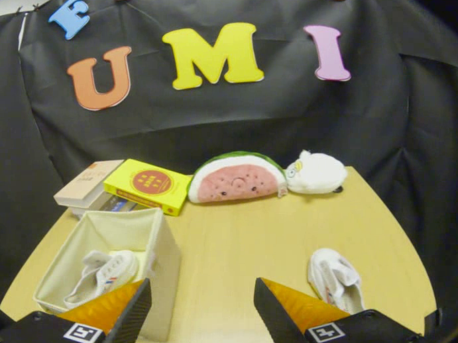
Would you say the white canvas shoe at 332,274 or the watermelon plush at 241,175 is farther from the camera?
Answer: watermelon plush
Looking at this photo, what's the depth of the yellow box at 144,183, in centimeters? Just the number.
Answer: 66.2
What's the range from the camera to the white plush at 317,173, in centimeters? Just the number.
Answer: 56.9
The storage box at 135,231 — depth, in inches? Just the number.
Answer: 17.6
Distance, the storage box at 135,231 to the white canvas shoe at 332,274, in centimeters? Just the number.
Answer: 41.7
